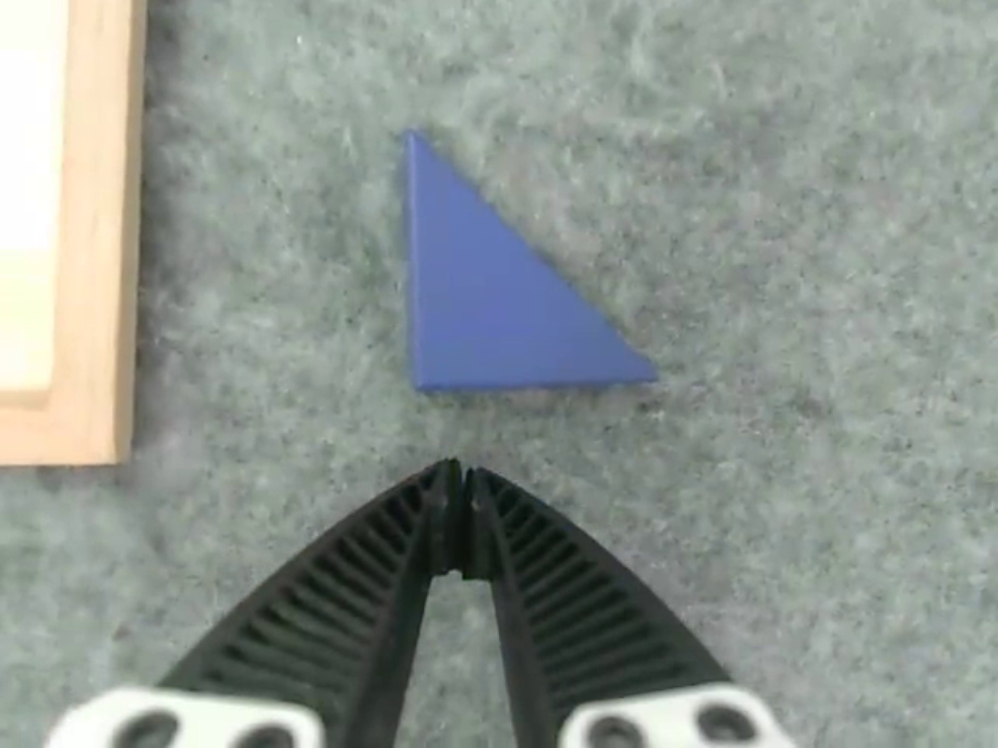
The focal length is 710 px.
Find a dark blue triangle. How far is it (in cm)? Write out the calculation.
Pixel: (496, 323)
Endpoints: (412, 376), (534, 253)
Span in the image = √((534 − 412)² + (376 − 253)²) = 173 px
Actual span ≈ 3.2 cm
Distance = focal length × actual span ÷ span in the image = 710 × 3.2 ÷ 173 = 13.1 cm
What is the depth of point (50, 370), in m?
0.123
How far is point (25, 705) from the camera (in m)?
0.123
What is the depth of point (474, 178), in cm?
13.9
